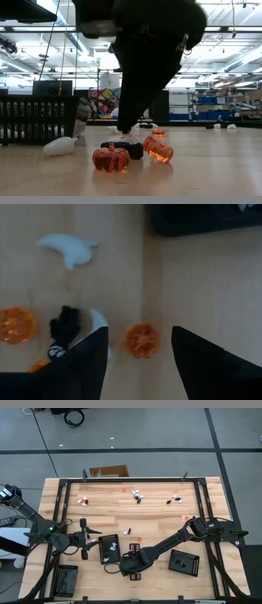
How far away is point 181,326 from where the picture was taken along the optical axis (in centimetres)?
13.8

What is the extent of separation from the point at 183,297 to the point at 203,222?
5.4 centimetres

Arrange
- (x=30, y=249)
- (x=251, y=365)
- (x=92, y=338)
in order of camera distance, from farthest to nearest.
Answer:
(x=30, y=249)
(x=92, y=338)
(x=251, y=365)

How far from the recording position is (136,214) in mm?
130

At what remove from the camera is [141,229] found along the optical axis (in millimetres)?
131

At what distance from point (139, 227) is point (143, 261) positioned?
0.023m

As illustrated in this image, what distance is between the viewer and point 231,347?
14.5 cm

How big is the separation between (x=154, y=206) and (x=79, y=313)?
8.8 cm

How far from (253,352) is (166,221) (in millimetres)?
117

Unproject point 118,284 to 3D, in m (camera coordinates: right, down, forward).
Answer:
(-0.009, -0.012, 0.130)

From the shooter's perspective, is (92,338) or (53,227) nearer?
(92,338)

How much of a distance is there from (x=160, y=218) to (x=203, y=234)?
34mm

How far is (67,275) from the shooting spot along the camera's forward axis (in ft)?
0.410

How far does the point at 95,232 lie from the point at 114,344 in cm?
7.8

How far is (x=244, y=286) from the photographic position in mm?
145

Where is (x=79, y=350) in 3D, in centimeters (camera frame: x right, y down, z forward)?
(-2.0, 1.9, 7.3)

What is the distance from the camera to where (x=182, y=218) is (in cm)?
13.3

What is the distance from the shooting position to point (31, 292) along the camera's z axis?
122 millimetres

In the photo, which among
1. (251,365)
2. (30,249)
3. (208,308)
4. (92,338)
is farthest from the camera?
(208,308)

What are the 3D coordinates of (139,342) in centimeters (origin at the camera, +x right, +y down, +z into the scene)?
(0.6, 2.7, 12.4)

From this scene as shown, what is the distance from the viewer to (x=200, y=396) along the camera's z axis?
7.7 centimetres

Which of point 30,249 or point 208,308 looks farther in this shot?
point 208,308
